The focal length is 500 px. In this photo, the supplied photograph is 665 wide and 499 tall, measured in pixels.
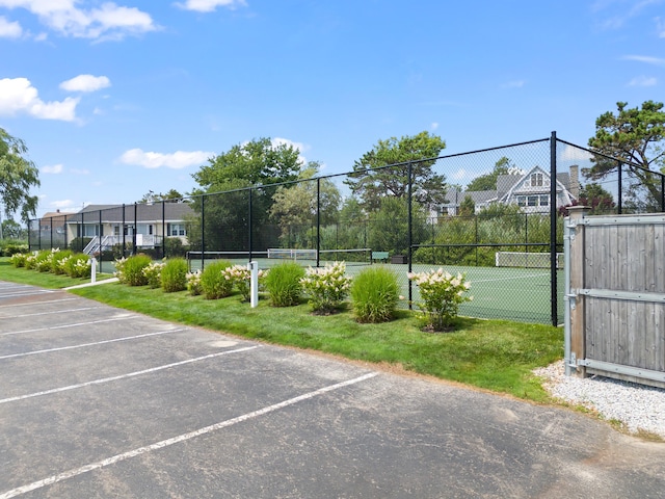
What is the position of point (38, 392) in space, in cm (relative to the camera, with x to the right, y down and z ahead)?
(-312, 152, 528)

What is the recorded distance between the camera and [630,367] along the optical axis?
15.9 ft

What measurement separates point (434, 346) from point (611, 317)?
7.21 ft

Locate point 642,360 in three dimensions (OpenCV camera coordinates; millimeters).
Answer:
(2983, 1064, 4770)

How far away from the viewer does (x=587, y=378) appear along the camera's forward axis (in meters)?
5.17

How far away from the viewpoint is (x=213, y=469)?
3359 millimetres

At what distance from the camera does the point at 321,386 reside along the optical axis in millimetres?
5359

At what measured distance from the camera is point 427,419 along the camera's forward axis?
432 cm

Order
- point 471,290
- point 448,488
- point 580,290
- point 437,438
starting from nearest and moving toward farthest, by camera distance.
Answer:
point 448,488
point 437,438
point 580,290
point 471,290

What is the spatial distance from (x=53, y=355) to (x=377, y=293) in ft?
16.0

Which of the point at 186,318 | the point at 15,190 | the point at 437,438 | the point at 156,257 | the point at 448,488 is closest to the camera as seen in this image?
the point at 448,488

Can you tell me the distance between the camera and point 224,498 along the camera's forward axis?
296 centimetres

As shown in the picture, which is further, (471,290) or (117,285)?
(117,285)

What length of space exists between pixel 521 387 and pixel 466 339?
167 centimetres

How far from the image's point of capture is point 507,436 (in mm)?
3908

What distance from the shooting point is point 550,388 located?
5.00 meters

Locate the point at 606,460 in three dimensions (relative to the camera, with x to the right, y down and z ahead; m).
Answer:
(1.91, 1.47, 3.47)

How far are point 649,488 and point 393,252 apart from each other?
1475 cm

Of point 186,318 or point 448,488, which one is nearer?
point 448,488

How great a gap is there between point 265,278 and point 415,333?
4574 mm

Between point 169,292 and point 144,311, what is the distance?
92.4 inches

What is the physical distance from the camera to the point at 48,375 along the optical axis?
5.95 m

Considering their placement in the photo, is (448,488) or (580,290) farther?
(580,290)
